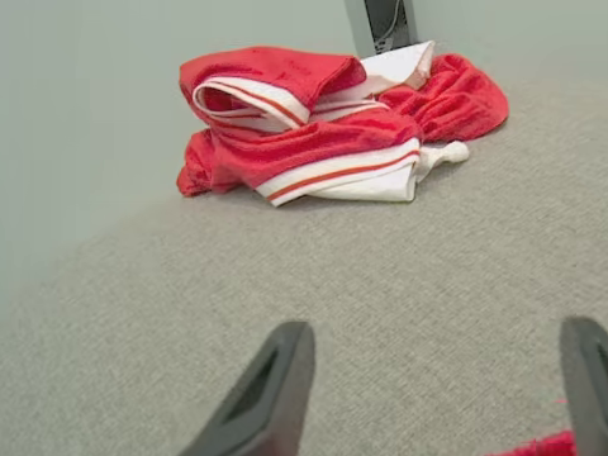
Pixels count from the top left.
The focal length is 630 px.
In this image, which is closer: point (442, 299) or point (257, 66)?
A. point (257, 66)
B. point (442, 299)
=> B
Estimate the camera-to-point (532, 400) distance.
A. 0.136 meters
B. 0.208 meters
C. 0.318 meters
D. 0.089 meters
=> B
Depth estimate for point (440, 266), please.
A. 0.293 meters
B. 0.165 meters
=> A
